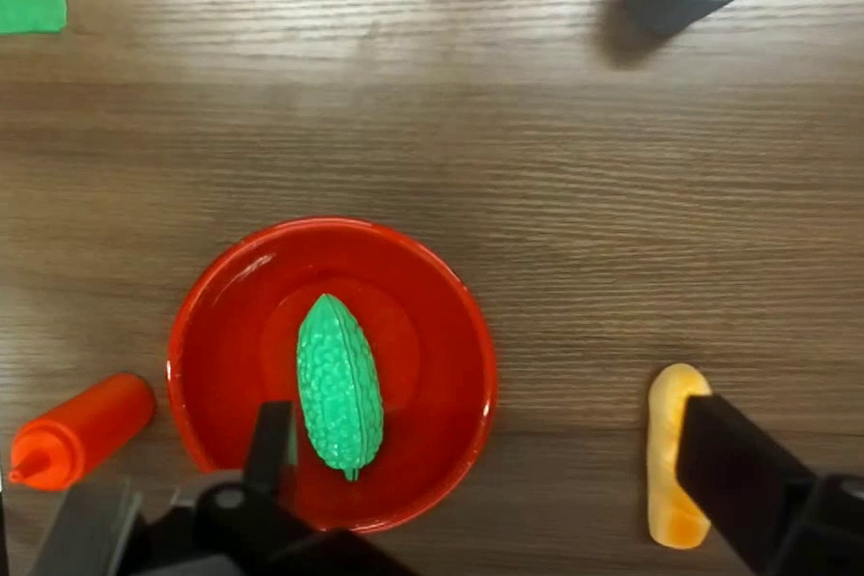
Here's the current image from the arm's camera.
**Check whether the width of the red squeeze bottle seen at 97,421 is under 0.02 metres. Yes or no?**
No.

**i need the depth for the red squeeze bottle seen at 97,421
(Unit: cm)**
Its depth is about 34.4 centimetres.

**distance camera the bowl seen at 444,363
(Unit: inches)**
About 14.6 inches.

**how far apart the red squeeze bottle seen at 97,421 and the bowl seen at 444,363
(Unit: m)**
They're about 0.175 metres apart.

